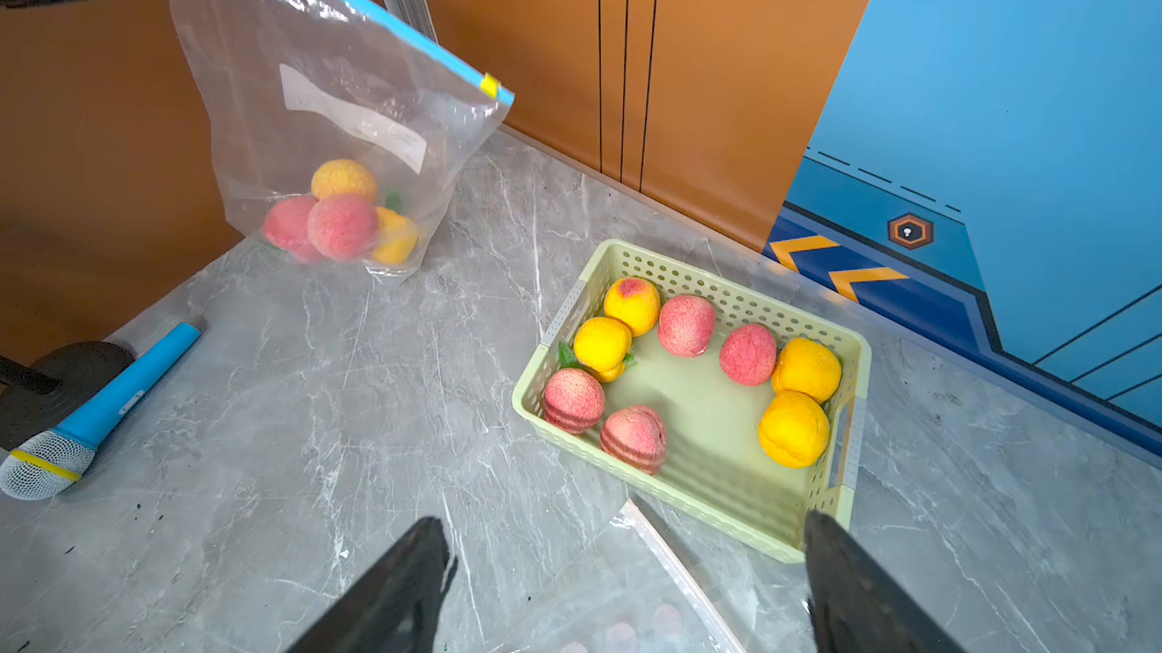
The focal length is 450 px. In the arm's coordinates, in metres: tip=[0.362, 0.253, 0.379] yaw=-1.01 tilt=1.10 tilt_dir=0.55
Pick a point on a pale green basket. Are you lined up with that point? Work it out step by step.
Pale green basket: at (719, 479)
Where the gripper would land if lowered vertically: (616, 617)
Gap right in the image ~ 0.101 m
Gap up in the image ~ 0.106 m
Image right, in the arm's axes = (cos(yaw), sin(yaw)) = (cos(-1.01), sin(-1.01)) = (0.532, -0.847)
Image up, in the arm's axes = (-sin(yaw), cos(yaw)) = (0.847, 0.532)
Move = gap right * image right + gap up * image up = 0.101 * (0.532, -0.847) + 0.106 * (0.847, 0.532) = (0.144, -0.029) m
Goal = tip + move = (0.362, 0.253) + (0.144, -0.029) = (0.506, 0.224) m
Distance to move = sqrt(0.144**2 + (-0.029)**2) = 0.147 m
Lined up (within 0.02 m)? 0.147 >= 0.02, so no
